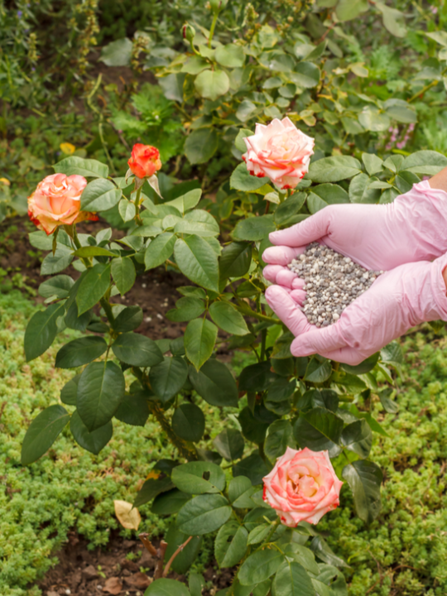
For the log: distance between the green stem at (137, 205) and the green leaf at (99, 393)?
=> About 21.8 cm
Now find how far point (427, 304) is from point (257, 381).
=> About 25.7 cm
What depth does the camera see the orange rose bloom at (58, 202) at?
=> About 77.2 cm
Which is nearest the camera out of the green leaf at (99, 393) and point (445, 510)?
=> The green leaf at (99, 393)
What's the range from the camera to the green stem at (137, 205)?
=> About 82.9 cm
Note to self: check how much farther point (191, 414) is from the camera than the pink rose bloom at (302, 487).
=> About 19.7 cm
What distance is there between the pink rose bloom at (302, 487) and the orange rose bloom at (58, 202)?
=> About 39.7 cm
Next, the distance between point (445, 510) and point (191, 414).
=> About 46.1 cm
